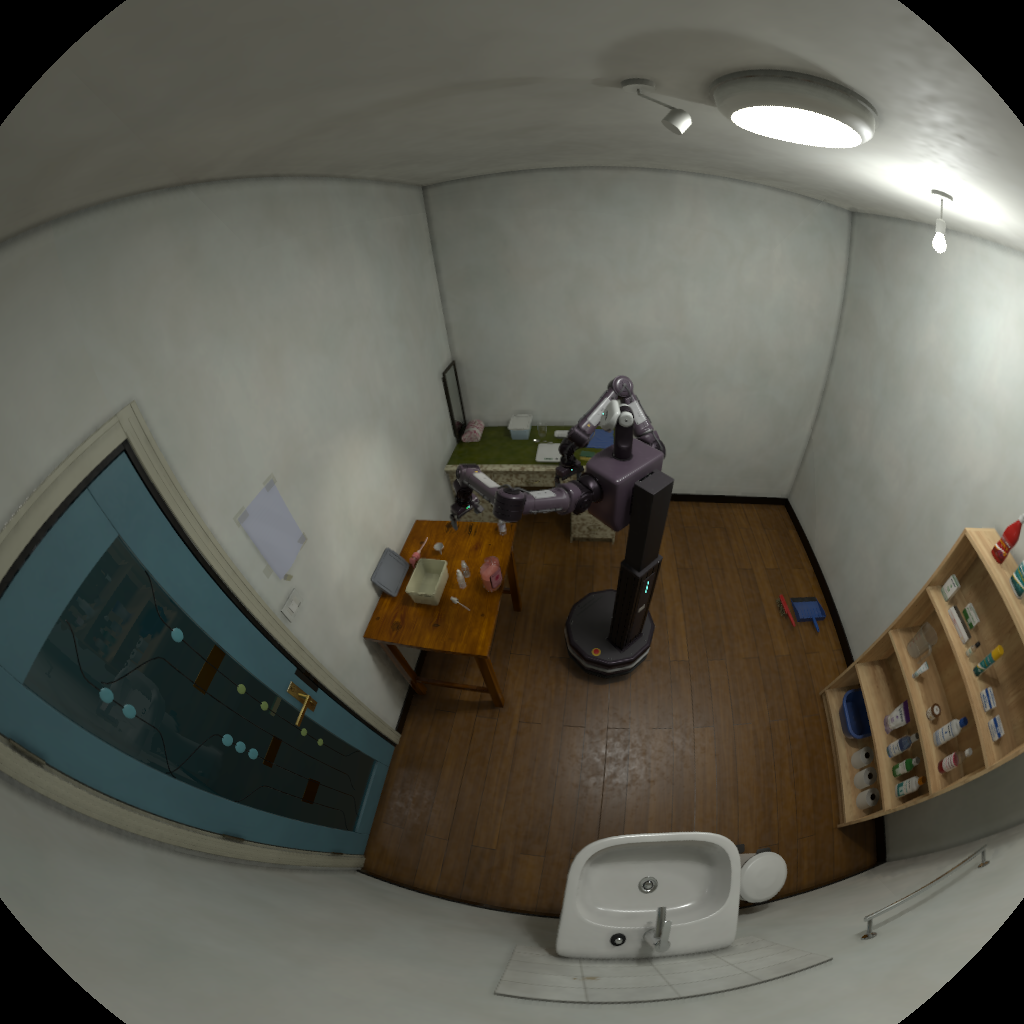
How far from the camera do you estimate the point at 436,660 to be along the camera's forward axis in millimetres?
2312

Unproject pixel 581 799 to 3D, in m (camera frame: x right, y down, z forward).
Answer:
(0.357, 1.475, 1.581)

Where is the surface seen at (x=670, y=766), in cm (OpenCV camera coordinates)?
(84.7, 136.0, 163.4)

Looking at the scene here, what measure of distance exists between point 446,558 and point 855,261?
328.5 cm

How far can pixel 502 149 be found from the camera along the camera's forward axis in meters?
1.167

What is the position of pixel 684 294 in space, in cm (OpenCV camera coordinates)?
(112.0, -141.2, 206.3)

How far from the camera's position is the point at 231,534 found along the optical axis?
0.919 m

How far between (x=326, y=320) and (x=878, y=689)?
3.204 m

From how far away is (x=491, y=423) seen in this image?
2.996 m

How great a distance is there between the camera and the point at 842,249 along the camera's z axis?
148.5cm

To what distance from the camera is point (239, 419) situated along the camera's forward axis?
92.4 centimetres

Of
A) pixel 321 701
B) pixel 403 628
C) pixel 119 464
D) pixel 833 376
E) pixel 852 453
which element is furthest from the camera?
pixel 833 376

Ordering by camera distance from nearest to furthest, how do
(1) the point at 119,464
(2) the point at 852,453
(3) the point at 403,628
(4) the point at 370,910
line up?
(1) the point at 119,464 → (4) the point at 370,910 → (3) the point at 403,628 → (2) the point at 852,453

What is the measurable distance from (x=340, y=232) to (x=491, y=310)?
131.4 centimetres

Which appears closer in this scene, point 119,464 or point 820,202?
point 119,464

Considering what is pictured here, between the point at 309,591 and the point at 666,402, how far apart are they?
2.560 meters

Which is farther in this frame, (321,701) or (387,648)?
(387,648)

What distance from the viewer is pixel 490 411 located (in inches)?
115.12

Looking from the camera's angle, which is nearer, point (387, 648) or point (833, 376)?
point (387, 648)

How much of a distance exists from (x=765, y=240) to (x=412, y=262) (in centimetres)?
223.3

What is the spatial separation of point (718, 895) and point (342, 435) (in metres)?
2.204

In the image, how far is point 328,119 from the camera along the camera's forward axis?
1.666ft

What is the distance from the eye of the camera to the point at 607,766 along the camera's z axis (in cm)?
170.0
